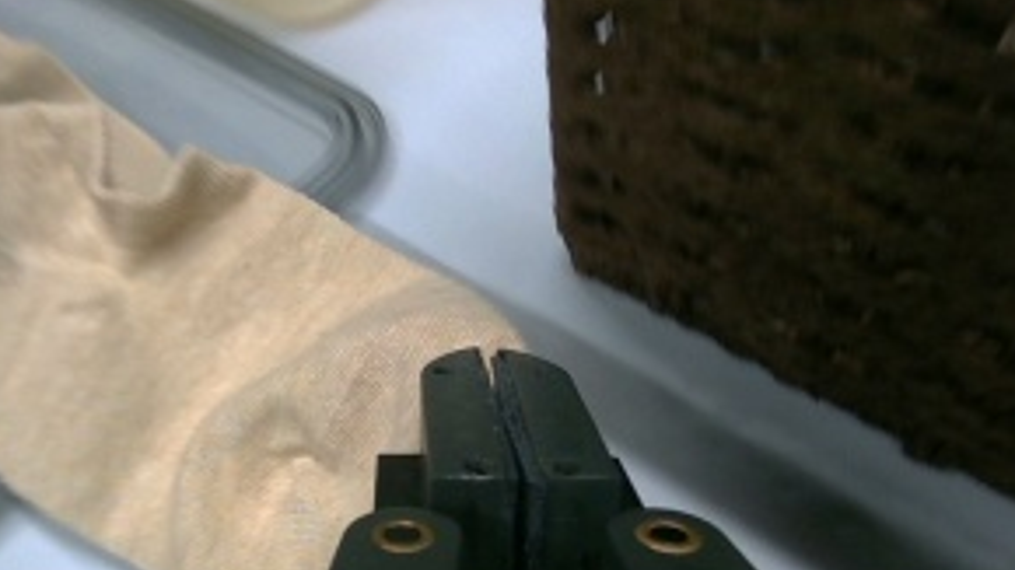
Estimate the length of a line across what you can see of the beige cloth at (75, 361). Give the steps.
Real size: about 7.8 cm
Endpoints: (3, 482), (201, 156)
Size in the image = sqrt((201 - 3)^2 + (482 - 156)^2) = 381 px
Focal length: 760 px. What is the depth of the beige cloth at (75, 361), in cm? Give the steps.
Distance = focal length * real size / size in the image = 760 * 7.8 / 381 = 15.6 cm
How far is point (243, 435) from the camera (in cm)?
12.0
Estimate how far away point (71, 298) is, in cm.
16.6
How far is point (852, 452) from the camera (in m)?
0.14
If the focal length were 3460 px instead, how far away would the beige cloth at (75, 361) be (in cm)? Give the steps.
Distance = focal length * real size / size in the image = 3460 * 7.8 / 381 = 70.8 cm
